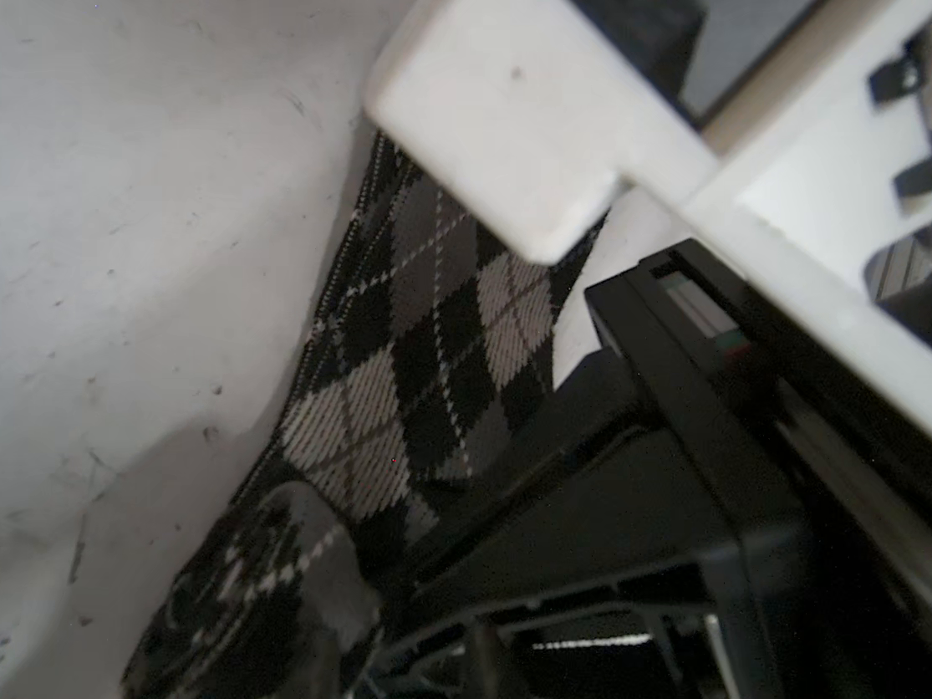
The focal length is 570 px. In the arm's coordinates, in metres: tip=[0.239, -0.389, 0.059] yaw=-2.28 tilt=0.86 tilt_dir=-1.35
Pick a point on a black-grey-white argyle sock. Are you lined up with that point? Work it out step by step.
Black-grey-white argyle sock: pixel (426, 359)
Spot straight below the gripper: (282, 594)
Gap right in the image ≈ 0.036 m
Gap up in the image ≈ 0.053 m
Image right, in the arm's axes = (cos(yaw), sin(yaw)) = (cos(-2.28), sin(-2.28)) = (-0.651, -0.759)
Image up, in the arm's axes = (-sin(yaw), cos(yaw)) = (0.759, -0.651)
Move = gap right · image right + gap up · image up = 0.036 · (-0.651, -0.759) + 0.053 · (0.759, -0.651) = (0.017, -0.062) m
Target = tip + move = (0.239, -0.389) + (0.017, -0.062) = (0.256, -0.451) m
Length of the move = √(0.017² + (-0.062)²) = 0.064 m
Lined up (within 0.02 m)? 0.064 ≥ 0.02, so no
